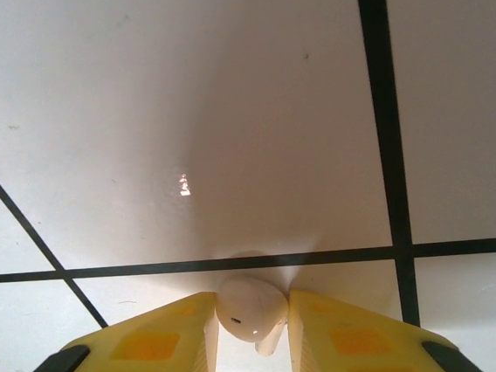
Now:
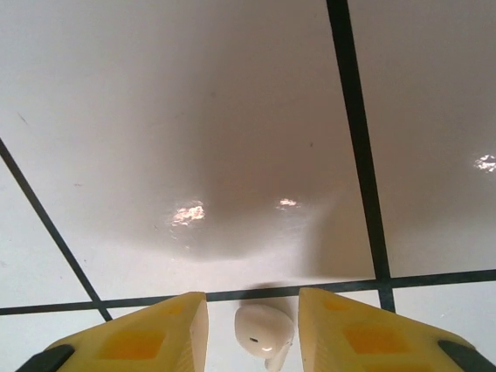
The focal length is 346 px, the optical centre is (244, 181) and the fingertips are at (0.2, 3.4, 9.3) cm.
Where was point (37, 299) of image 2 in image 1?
out of view
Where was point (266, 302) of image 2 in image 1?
[255, 275]
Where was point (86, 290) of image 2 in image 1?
[46, 258]
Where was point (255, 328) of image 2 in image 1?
[241, 308]
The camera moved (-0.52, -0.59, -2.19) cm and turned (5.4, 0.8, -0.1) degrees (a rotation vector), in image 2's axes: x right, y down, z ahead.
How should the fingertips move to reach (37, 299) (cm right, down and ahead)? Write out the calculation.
Match in image 1: out of view, so can't triangulate
Estimated depth ≈ 13.4 cm
Right of the camera = (x - centre x) × depth / focal length = (37 - 244) × 13.4 / 346 = -8.0 cm
Down from the camera = (y - centre y) × depth / focal length = (299 - 181) × 13.4 / 346 = 4.6 cm
From the fingertips = (right, down, depth) - fingertips = (-8.0, 4.6, 13.4) - (0.2, 3.4, 9.3) = (-8.2, 1.2, 4.1) cm
Between the fingers? no
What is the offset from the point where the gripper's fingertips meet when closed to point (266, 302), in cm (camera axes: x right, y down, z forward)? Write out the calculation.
Match in image 1: (255, 275)
Lens distortion: small
Without the rotation = (255, 275) rotated by (-5.4, -0.8, 0.1) degrees = (250, 311)
Parallax in x = 250 - 266 = -16 px
Pixels from centre = 250 - 244 = 6 px
Depth = (focal length × move right - pixels from centre × move ahead) / parallax = (346 × (-0.52) - 6 × (-2.19)) / (-16) = (-179.92 - (-13.14)) / (-16) = -166.78 / (-16) = 10.4 cm
Right of the camera = (x - centre x) × depth / focal length = (266 - 244) × 10.4 / 346 = 0.7 cm
Down from the camera = (y - centre y) × depth / focal length = (302 - 181) × 10.4 / 346 = 3.6 cm
From the fingertips = (right, down, depth) - fingertips = (0.7, 3.6, 10.4) - (0.2, 3.4, 9.3) = (0.5, 0.2, 1.1) cm
Between the fingers? maybe
